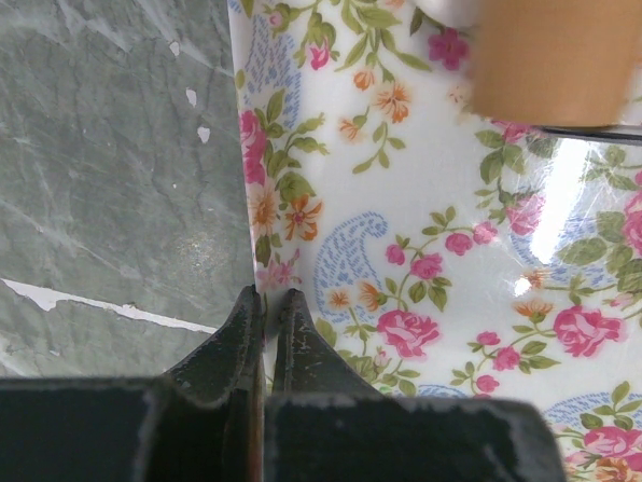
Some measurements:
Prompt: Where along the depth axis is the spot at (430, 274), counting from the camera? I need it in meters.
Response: 0.145

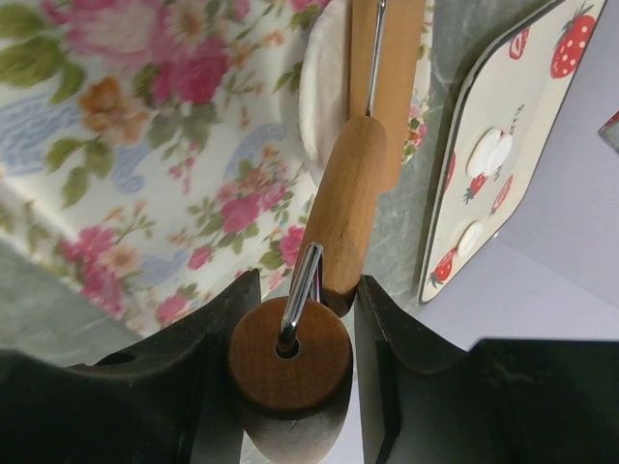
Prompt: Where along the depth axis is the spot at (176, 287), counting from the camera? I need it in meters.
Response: 0.216

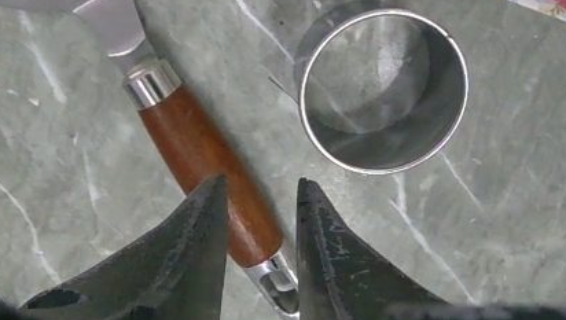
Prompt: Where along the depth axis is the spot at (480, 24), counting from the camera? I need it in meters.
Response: 0.235

